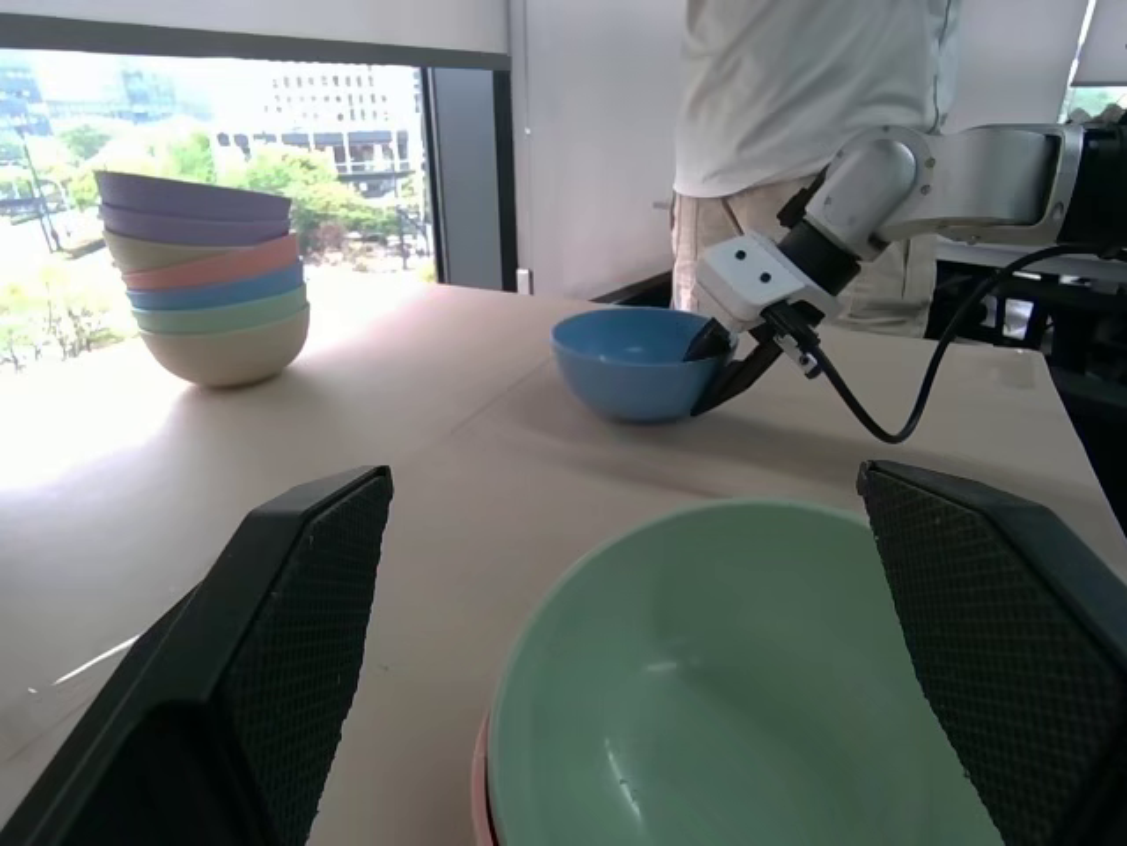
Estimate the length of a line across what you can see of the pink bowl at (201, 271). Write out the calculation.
Actual span ≈ 11.5 cm
Edges: (133, 288), (296, 249)
Span in the image = sqrt((296 - 133)^2 + (288 - 249)^2) = 168 px
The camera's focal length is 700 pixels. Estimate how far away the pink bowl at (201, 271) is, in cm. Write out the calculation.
Depth = focal length * actual span / span in the image = 700 * 11.5 / 168 = 47.9 cm
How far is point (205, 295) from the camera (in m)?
0.49
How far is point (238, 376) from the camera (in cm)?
54.3
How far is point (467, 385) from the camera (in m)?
0.55
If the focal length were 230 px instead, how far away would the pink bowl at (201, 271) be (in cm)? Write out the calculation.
Depth = focal length * actual span / span in the image = 230 * 11.5 / 168 = 15.7 cm
